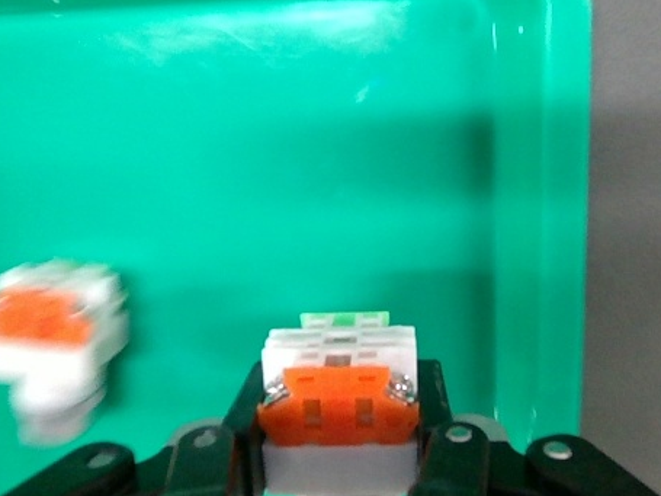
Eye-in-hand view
Does the orange block at (336, 405) measure less than 29 mm from side to side?
A. No
B. Yes
B. Yes
Please tell me the depth of the orange block at (336, 405) as seen from the camera.
A. 51 mm
B. 32 mm
C. 81 mm
D. 128 mm
D. 128 mm
Tell me how long the orange block at (336, 405) is, end to end.
A. 66 mm
B. 37 mm
C. 21 mm
B. 37 mm
